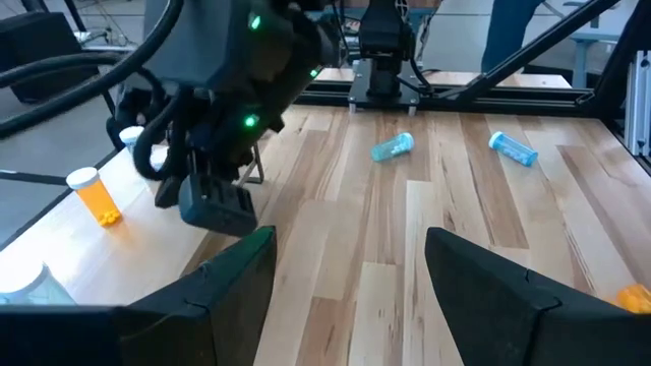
To drag a cursor across this photo from the blue bottle @ (500, 142) to the white cap @ (84, 176), which way would you move the mouse, left or right?
left
If the blue bottle @ (500, 142) slid a bit rightward in the camera's view, would the room between it and the gripper become larger or smaller?
larger
At a constant speed, which of the white cap @ (84, 176) or the blue bottle @ (500, 142) would the camera reach sooner if heading straight for it?
the white cap
